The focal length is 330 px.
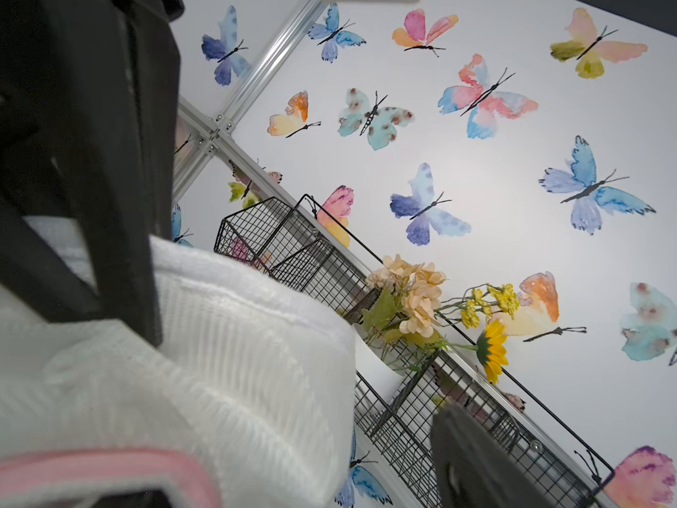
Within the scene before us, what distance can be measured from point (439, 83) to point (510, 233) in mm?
281

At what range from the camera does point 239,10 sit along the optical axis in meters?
0.607

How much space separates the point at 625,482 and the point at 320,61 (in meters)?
0.791

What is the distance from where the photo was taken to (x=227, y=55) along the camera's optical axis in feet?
2.099

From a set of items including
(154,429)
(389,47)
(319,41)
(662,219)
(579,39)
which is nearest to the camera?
(154,429)

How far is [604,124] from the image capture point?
52.8cm

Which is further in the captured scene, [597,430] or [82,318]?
[597,430]

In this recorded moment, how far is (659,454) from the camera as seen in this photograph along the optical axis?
454 mm

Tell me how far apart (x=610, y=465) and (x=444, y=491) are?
49.2cm

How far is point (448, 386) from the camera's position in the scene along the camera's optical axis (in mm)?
515

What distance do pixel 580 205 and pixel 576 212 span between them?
12 millimetres

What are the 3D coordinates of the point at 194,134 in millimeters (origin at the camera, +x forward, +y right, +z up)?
(681, -313, 242)

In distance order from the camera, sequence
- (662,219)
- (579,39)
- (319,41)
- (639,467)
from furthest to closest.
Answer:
(319,41) → (579,39) → (662,219) → (639,467)

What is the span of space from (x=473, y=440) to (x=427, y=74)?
0.654 m

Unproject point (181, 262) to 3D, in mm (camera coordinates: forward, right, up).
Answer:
(76, -37, -2)

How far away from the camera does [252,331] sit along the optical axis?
80 millimetres

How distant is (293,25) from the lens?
0.691 meters

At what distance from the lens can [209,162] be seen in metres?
0.723

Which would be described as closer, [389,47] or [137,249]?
[137,249]

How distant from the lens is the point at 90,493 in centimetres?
6.0

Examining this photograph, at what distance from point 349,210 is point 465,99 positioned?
0.884ft

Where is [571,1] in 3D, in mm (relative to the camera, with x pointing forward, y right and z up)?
(564, 384, 392)

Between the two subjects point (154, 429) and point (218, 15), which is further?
point (218, 15)
